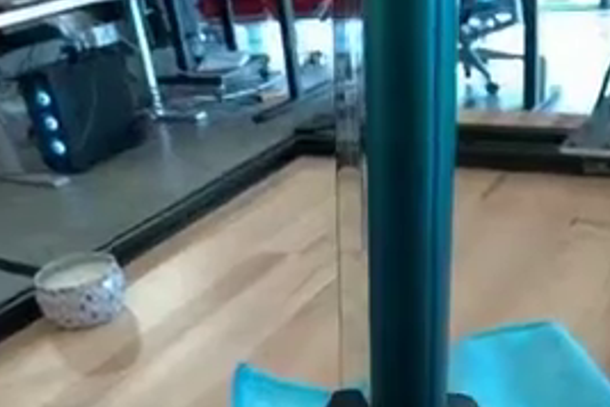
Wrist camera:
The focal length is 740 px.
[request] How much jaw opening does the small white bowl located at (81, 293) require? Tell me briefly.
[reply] Around 0.067 m, I'd say.
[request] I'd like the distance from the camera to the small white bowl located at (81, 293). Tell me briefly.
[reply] Close to 0.553 m.
